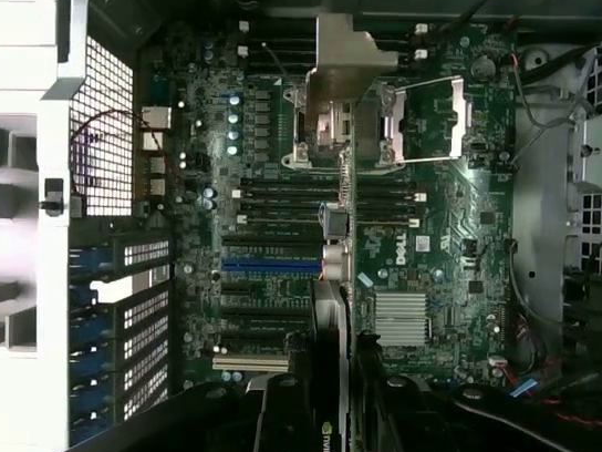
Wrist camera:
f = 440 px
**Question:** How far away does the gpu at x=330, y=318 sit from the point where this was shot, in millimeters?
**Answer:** roughly 147 millimeters

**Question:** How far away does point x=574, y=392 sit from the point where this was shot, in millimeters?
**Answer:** roughly 315 millimeters

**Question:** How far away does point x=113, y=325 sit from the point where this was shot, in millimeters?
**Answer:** roughly 269 millimeters

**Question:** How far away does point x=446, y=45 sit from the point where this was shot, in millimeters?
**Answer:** roughly 360 millimeters

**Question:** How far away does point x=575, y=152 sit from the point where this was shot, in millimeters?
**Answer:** roughly 290 millimeters

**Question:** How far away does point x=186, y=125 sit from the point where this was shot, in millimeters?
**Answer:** roughly 370 millimeters

